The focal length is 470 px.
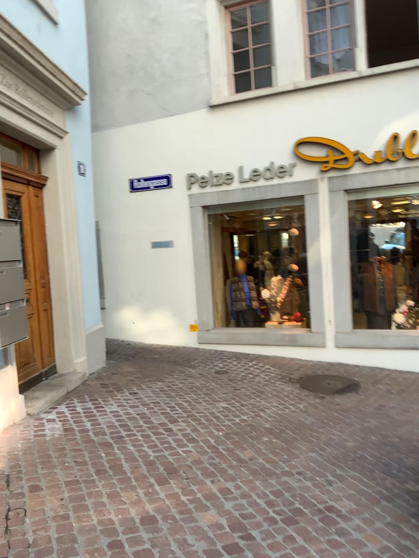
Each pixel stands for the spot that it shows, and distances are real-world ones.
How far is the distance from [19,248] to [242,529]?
2.52 metres

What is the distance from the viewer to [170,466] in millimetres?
3193

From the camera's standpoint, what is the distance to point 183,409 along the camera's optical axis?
4383 millimetres

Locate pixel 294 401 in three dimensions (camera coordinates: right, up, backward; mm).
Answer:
(878, -1290, -4871)

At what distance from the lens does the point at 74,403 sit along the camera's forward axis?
14.3 ft

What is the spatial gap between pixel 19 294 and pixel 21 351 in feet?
3.98

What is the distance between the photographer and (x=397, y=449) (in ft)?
12.3

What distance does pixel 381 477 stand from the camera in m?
3.23

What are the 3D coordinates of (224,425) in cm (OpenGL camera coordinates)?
(13, -128, -405)

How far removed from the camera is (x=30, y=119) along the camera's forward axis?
435 cm

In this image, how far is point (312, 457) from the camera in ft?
11.4

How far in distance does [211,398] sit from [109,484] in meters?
1.97

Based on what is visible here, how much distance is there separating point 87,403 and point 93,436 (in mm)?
772

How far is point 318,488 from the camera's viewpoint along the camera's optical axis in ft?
9.88

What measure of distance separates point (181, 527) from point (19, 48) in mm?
3980

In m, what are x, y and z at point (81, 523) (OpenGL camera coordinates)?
(-0.69, -1.31, -2.48)

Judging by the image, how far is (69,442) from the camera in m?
3.50
